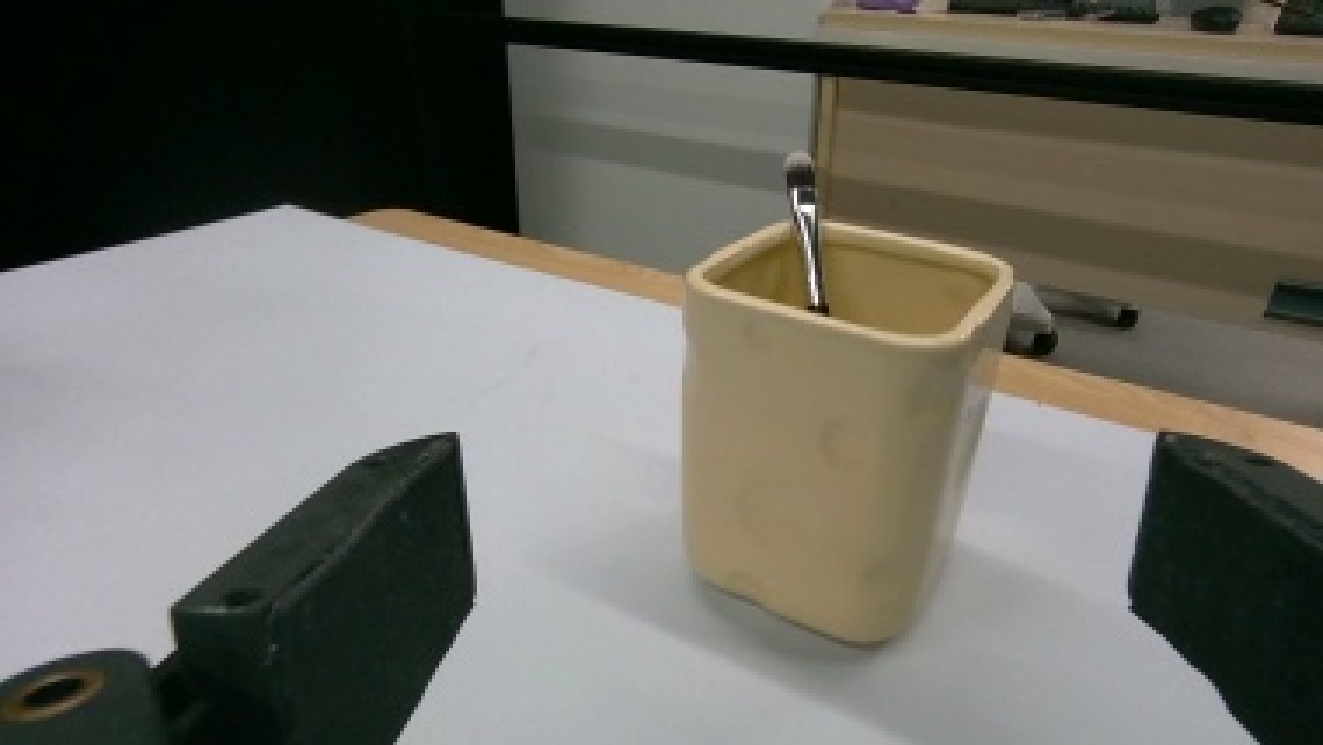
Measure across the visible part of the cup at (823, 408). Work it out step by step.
True size ≈ 12.8 cm
Edge pixels: (780, 613), (862, 228)
Apparent size = √((862 - 780)² + (613 - 228)²) = 394 px
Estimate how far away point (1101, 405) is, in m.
0.415
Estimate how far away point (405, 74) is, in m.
1.400
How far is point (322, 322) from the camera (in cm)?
43.7
